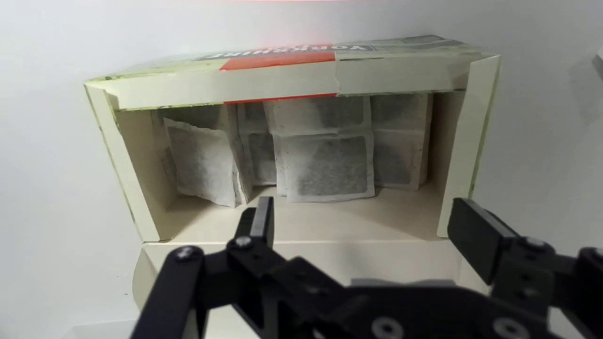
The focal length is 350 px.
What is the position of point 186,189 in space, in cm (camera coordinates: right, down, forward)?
(-10.2, 1.6, 30.4)

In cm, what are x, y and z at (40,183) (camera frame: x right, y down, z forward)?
(-29.8, 1.4, 39.3)

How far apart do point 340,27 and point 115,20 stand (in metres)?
0.202

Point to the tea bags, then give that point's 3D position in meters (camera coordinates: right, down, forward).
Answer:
(330,166), at (0.023, -0.004, 0.283)

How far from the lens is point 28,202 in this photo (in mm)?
406

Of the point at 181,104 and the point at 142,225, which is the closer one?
the point at 181,104

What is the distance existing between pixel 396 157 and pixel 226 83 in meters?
0.154

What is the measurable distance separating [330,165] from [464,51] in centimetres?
12.7

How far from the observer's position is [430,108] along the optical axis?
0.869 feet

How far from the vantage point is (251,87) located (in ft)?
0.653

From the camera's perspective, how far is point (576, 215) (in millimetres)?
373

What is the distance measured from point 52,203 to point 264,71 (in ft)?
1.169

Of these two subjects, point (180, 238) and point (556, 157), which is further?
point (556, 157)

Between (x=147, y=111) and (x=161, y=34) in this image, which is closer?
(x=147, y=111)

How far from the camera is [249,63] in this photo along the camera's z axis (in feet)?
0.714

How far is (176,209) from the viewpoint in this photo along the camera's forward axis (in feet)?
0.978

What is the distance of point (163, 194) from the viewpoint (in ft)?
0.915

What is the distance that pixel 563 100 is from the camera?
320 millimetres
